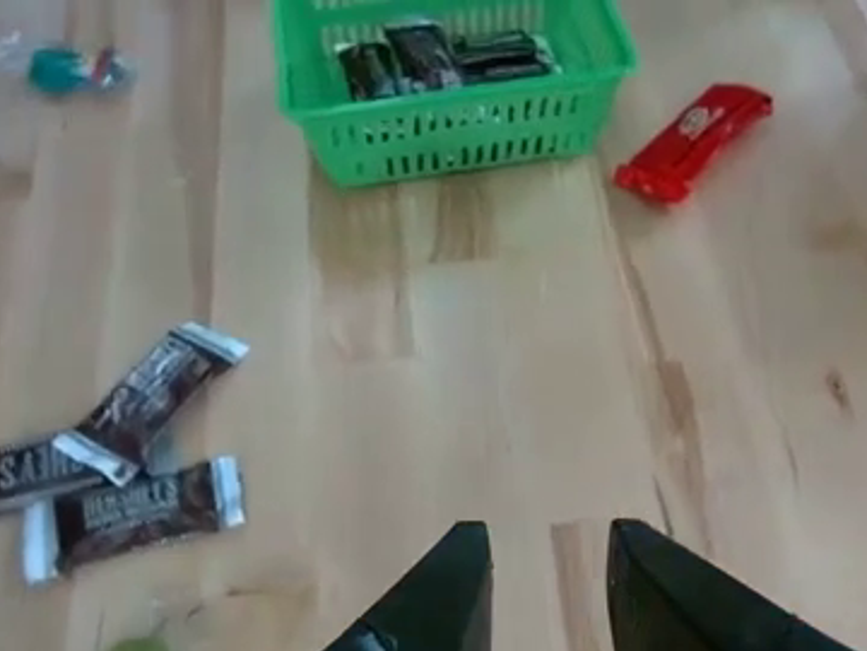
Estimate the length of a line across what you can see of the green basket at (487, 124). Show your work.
Real span: about 14.2 cm
Opposite edges: (280, 92), (612, 92)
Apparent span = 612 - 280 = 332 px
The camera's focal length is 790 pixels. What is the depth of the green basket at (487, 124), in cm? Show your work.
Depth = focal length * real span / apparent span = 790 * 14.2 / 332 = 33.8 cm
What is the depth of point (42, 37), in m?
0.424
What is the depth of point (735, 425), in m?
0.315
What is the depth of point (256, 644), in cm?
27.7
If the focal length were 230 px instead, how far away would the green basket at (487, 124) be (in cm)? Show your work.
Depth = focal length * real span / apparent span = 230 * 14.2 / 332 = 9.8 cm
